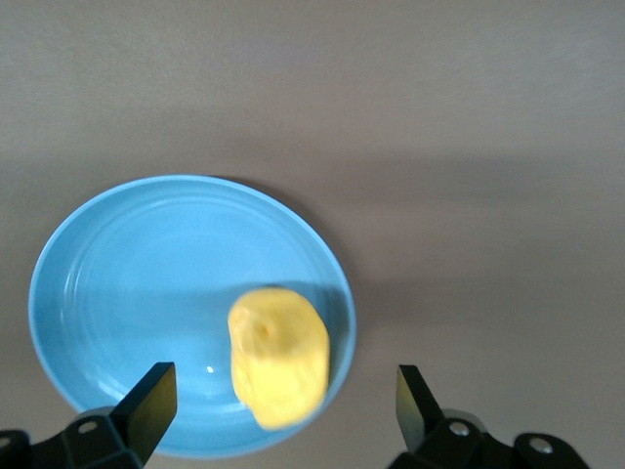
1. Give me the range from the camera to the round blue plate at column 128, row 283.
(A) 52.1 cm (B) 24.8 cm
(B) 24.8 cm
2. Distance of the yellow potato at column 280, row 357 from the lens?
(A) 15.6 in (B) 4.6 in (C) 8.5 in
(C) 8.5 in
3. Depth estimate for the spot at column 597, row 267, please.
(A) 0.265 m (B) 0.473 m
(A) 0.265 m
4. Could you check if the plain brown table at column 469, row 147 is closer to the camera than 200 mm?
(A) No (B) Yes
(A) No
